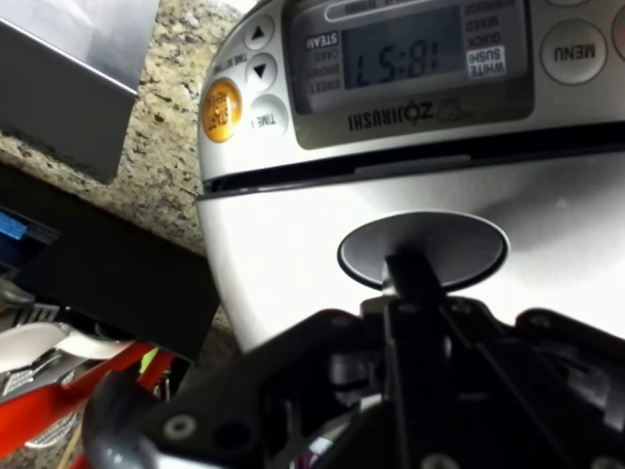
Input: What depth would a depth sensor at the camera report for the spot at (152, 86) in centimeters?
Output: The picture puts the spot at (152, 86) at a depth of 38.7 cm.
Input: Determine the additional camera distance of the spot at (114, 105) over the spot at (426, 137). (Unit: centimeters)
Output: Along the depth axis, the spot at (114, 105) lies beyond the spot at (426, 137) by 24.4 cm.
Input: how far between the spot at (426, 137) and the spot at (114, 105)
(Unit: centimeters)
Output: The distance from the spot at (426, 137) to the spot at (114, 105) is 32.9 cm.
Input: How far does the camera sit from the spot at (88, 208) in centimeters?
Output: From where the picture was taken, the spot at (88, 208) is about 47.2 cm away.
